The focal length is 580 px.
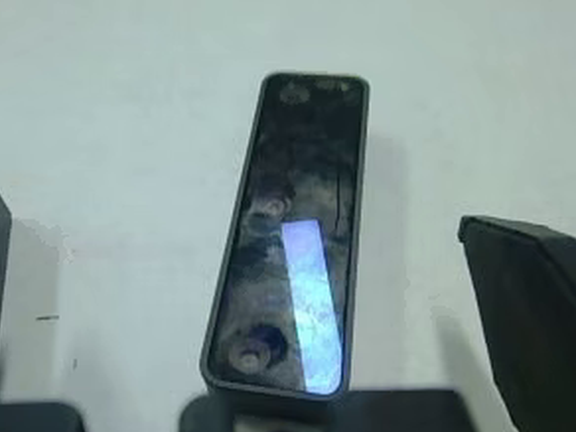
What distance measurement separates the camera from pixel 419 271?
0.470ft

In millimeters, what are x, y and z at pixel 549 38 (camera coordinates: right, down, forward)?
(81, -55, 199)

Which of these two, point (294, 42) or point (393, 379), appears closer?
point (393, 379)

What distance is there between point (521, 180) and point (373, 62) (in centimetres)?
5.9

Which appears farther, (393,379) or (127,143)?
(127,143)

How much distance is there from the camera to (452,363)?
0.423 feet

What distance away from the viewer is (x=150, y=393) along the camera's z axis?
121mm

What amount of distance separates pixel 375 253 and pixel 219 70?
0.081 m

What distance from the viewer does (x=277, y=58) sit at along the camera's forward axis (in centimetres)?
19.2

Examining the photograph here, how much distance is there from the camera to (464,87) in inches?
7.23

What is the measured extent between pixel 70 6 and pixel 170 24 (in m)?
0.039

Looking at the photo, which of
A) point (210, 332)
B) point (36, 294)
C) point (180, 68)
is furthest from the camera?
point (180, 68)

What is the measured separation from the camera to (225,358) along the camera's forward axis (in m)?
0.107

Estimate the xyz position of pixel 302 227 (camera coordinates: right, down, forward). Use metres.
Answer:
(0.003, 0.003, 0.124)

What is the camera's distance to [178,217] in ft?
0.494

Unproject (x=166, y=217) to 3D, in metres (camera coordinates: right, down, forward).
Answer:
(-0.032, 0.000, 0.151)

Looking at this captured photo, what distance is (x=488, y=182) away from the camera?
0.529 ft

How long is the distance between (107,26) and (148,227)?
90mm

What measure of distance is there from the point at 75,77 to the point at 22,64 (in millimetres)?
21

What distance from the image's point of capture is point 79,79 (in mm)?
184

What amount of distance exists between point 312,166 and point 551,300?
0.061 metres

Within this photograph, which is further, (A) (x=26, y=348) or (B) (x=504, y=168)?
(B) (x=504, y=168)

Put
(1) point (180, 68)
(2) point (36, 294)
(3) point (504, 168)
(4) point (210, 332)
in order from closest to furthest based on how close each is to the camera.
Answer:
(4) point (210, 332) → (2) point (36, 294) → (3) point (504, 168) → (1) point (180, 68)
